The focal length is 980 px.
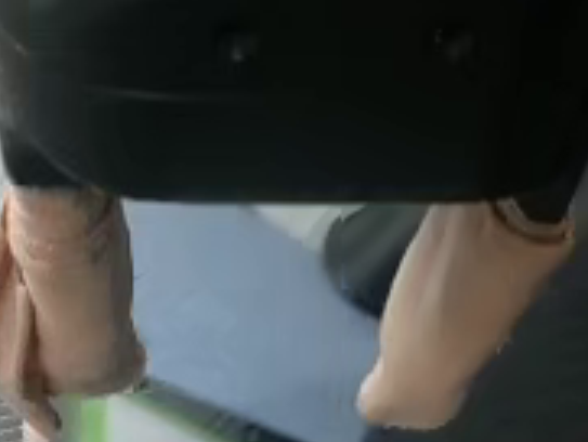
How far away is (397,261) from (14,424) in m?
0.792

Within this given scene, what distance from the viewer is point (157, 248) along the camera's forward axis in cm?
129.0

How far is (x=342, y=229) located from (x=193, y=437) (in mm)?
626

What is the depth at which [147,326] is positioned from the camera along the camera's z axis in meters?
1.123

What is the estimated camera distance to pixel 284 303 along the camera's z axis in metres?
1.399

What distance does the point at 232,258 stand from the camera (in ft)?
4.615

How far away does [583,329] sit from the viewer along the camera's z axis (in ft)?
2.815

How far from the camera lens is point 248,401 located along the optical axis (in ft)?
3.703

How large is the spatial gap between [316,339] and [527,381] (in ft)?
1.666

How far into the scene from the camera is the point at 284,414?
3.801 ft

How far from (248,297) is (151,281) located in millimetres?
173

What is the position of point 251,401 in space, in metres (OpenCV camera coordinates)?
(-0.048, 0.209, 1.132)

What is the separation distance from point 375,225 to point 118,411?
2.170ft

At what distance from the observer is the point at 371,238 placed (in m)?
1.551

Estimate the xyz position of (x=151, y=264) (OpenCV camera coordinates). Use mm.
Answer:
(-181, 55, 1242)

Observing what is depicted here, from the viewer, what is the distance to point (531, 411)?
0.886 meters

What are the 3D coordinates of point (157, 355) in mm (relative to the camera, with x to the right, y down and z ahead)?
(-153, 151, 1091)
